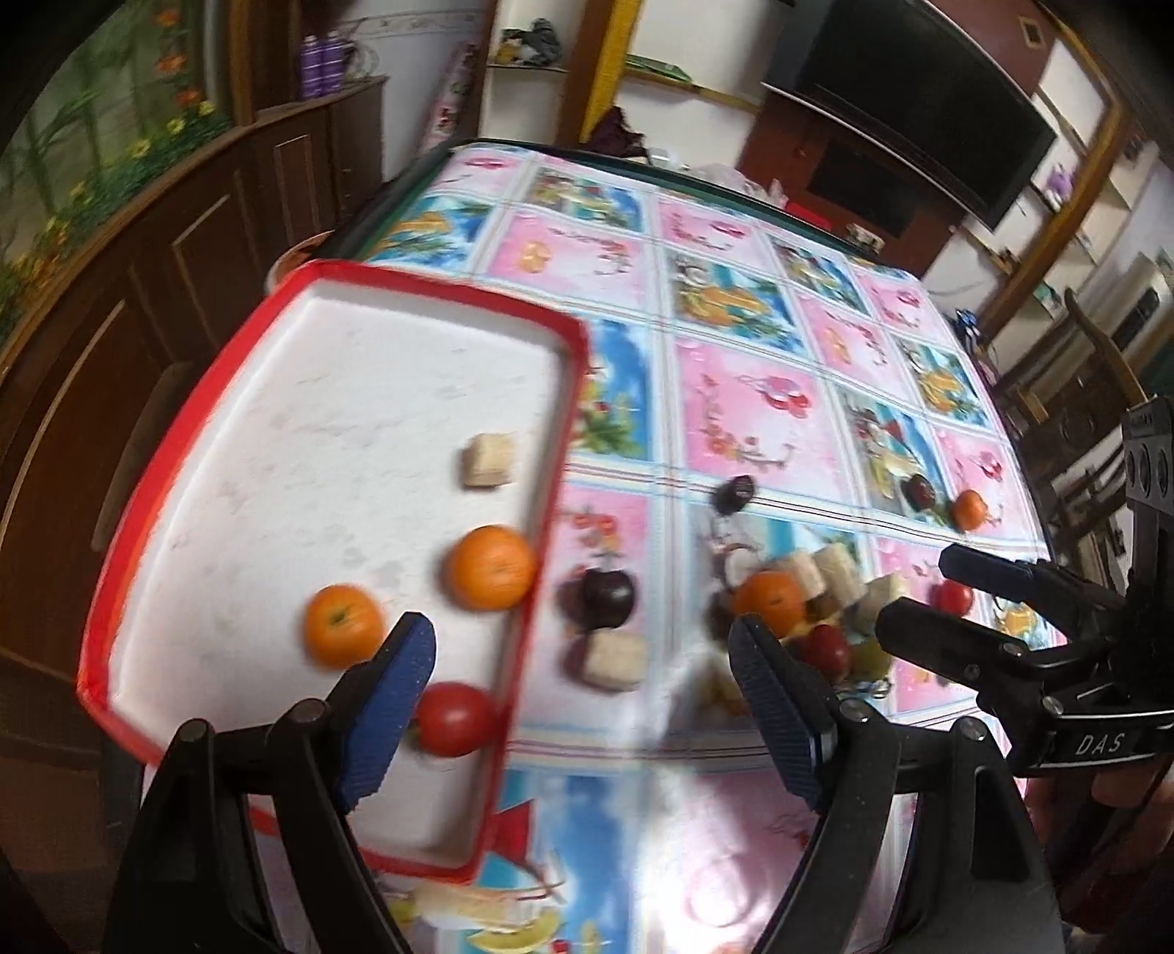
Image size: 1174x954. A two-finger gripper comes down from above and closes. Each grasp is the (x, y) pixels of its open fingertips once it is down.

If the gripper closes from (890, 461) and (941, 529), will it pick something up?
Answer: Yes

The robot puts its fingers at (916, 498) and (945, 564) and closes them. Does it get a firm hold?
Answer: No

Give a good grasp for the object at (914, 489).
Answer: [[900, 464], [932, 527]]

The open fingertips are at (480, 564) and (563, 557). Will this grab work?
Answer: No

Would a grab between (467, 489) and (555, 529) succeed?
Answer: No

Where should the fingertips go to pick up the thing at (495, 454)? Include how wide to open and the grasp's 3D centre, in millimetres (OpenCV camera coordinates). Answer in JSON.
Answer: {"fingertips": [[444, 470], [531, 471]], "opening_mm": 43, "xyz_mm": [-46, -13, 217]}

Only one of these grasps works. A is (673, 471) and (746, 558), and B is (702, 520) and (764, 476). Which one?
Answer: B

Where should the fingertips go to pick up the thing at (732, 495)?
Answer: [[718, 471], [753, 525]]

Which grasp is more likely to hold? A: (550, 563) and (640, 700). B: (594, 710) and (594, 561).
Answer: B

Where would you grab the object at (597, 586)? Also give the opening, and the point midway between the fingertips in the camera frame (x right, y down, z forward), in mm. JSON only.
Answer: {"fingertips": [[603, 567], [609, 706]], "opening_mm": 65, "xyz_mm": [10, 61, 194]}

